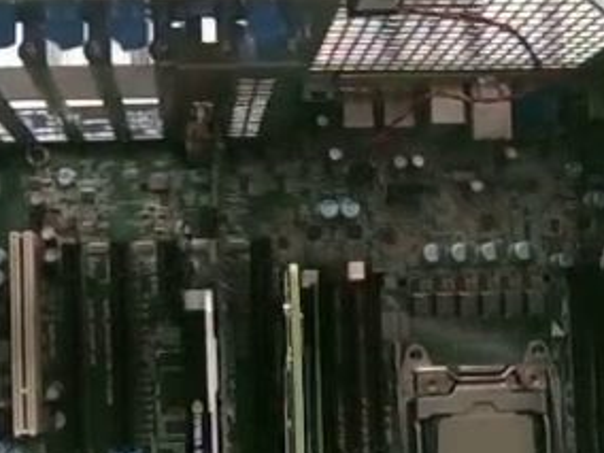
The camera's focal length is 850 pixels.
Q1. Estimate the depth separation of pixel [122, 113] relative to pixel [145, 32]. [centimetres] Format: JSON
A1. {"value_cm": 6.7}

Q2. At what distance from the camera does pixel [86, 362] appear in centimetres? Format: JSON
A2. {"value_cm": 35.3}

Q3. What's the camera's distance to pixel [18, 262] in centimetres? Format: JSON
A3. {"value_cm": 34.6}

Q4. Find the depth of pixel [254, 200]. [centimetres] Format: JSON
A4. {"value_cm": 37.7}

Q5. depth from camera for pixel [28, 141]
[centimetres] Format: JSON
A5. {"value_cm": 35.9}

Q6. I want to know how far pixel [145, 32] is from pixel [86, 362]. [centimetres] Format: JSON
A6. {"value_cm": 15.6}

